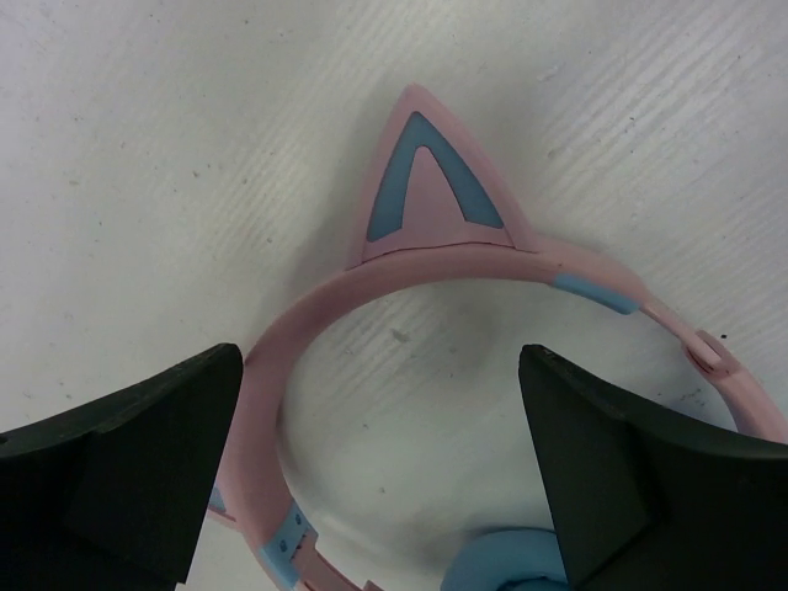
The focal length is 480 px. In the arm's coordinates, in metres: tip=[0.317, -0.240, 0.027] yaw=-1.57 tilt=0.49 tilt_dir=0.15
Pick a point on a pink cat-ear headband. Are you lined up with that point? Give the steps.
Pink cat-ear headband: pixel (441, 218)
Going straight down, the gripper lands at: (387, 317)
Error right in the image ~ 0.018 m
Error up in the image ~ 0.042 m
Image right, in the arm's axes = (cos(yaw), sin(yaw)) = (cos(-1.57), sin(-1.57)) = (0.001, -1.000)
Image up, in the arm's axes = (-sin(yaw), cos(yaw)) = (1.000, 0.001)
Move = error right * image right + error up * image up = 0.018 * (0.001, -1.000) + 0.042 * (1.000, 0.001) = (0.042, -0.018) m
New position = tip + move = (0.317, -0.240) + (0.042, -0.018) = (0.359, -0.258) m
Length of the move = sqrt(0.042**2 + (-0.018)**2) = 0.046 m
Lined up (within 0.02 m)? 0.046 >= 0.02, so no
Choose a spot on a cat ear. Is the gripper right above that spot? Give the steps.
Cat ear: pixel (434, 191)
Going straight down, the gripper lands at: (387, 317)
Error right in the image ~ 0.016 m
Error up in the image ~ 0.049 m
Image right, in the arm's axes = (cos(yaw), sin(yaw)) = (cos(-1.57), sin(-1.57)) = (0.001, -1.000)
Image up, in the arm's axes = (-sin(yaw), cos(yaw)) = (1.000, 0.001)
Move = error right * image right + error up * image up = 0.016 * (0.001, -1.000) + 0.049 * (1.000, 0.001) = (0.049, -0.016) m
New position = tip + move = (0.317, -0.240) + (0.049, -0.016) = (0.366, -0.256) m
Length of the move = sqrt(0.049**2 + (-0.016)**2) = 0.052 m
Lined up (within 0.02 m)? 0.052 >= 0.02, so no
